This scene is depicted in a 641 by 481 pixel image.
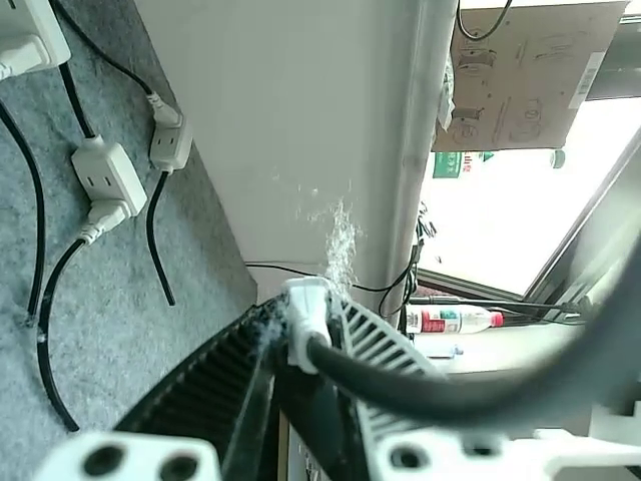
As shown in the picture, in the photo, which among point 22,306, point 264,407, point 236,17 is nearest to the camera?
point 264,407

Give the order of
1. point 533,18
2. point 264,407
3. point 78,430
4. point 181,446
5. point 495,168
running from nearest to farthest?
point 181,446 → point 264,407 → point 78,430 → point 533,18 → point 495,168

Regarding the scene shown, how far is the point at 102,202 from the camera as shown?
0.302 m

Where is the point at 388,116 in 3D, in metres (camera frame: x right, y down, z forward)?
(0.073, -0.137, 0.500)

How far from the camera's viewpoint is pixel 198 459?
0.072m

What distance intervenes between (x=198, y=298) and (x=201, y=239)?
6.8 cm

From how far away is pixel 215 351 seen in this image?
0.331 feet

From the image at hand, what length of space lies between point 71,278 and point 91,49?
0.506 feet

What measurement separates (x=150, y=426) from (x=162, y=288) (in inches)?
13.27

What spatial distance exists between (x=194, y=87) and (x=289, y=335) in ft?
1.387

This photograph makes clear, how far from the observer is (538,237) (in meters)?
1.453

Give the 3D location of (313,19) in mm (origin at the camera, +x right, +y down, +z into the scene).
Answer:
(-7, -201, 412)

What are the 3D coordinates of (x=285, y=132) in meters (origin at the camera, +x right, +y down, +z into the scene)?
(-0.041, -0.124, 0.521)

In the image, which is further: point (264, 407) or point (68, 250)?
point (68, 250)

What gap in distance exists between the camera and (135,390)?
34.1 cm

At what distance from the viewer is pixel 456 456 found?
0.071 metres

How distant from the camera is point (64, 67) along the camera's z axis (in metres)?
0.272

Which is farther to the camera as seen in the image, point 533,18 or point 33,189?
point 533,18

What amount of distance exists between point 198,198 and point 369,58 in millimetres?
237

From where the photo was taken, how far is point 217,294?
0.564 meters

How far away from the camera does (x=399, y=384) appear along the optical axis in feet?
0.265

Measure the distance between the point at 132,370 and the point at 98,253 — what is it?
0.096m
